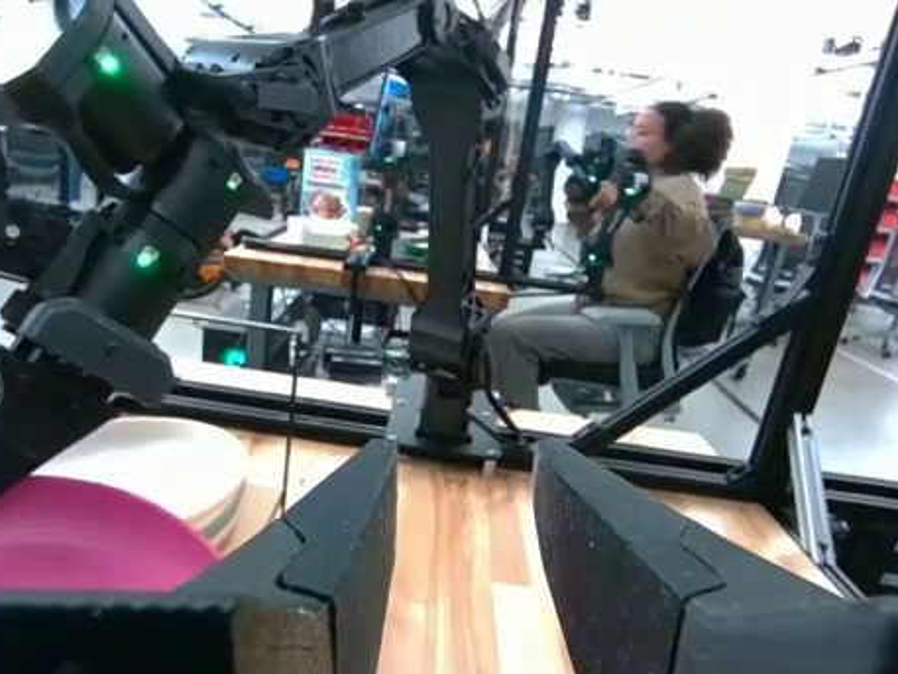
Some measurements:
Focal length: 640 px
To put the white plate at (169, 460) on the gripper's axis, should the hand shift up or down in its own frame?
down
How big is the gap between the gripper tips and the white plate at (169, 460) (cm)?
41.4 centimetres
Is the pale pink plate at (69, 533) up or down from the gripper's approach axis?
down
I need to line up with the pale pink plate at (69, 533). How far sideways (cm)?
19.1 centimetres left
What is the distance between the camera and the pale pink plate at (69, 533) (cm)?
32.7 centimetres
